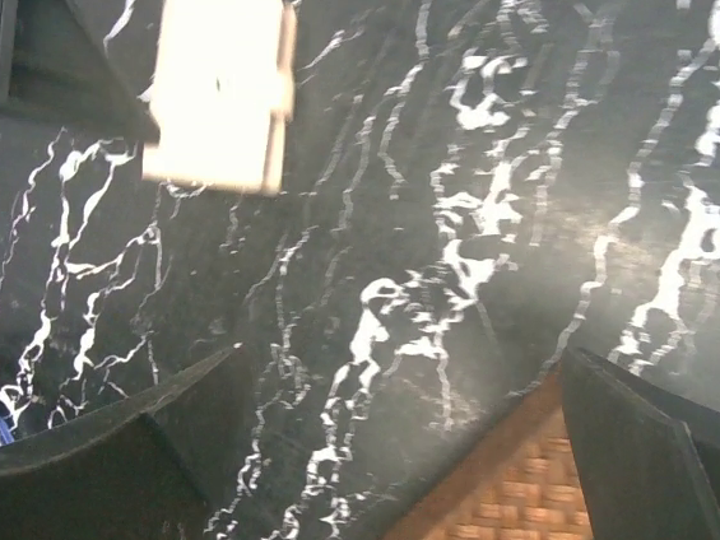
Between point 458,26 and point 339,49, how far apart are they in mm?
67

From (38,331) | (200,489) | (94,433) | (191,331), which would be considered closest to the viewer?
(94,433)

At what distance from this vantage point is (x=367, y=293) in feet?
1.023

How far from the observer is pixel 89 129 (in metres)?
0.301

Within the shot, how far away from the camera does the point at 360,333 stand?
12.33 inches

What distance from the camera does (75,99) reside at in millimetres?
292

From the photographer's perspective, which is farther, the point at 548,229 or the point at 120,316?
the point at 120,316

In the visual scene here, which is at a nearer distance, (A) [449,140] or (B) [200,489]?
(B) [200,489]

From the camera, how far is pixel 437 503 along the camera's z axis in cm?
29.9

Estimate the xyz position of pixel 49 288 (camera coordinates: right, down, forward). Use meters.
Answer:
(-0.199, 0.012, 0.373)

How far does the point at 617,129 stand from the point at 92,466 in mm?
277

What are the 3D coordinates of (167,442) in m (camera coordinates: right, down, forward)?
(-0.034, 0.031, 0.101)

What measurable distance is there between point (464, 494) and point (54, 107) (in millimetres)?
289

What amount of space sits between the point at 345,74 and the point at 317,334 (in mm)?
148

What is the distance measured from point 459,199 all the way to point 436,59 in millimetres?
77

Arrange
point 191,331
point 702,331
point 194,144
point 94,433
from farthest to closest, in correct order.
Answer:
1. point 191,331
2. point 194,144
3. point 702,331
4. point 94,433

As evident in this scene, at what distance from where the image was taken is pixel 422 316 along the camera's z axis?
0.303 m

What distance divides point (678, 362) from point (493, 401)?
0.097 metres

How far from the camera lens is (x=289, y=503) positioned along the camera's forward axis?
326 mm

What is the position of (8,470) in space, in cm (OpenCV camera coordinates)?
(-4.4, 2.5, 7.2)

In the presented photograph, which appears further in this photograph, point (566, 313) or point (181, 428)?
point (566, 313)

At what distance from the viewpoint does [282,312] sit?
32.7 cm

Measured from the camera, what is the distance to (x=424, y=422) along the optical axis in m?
0.303
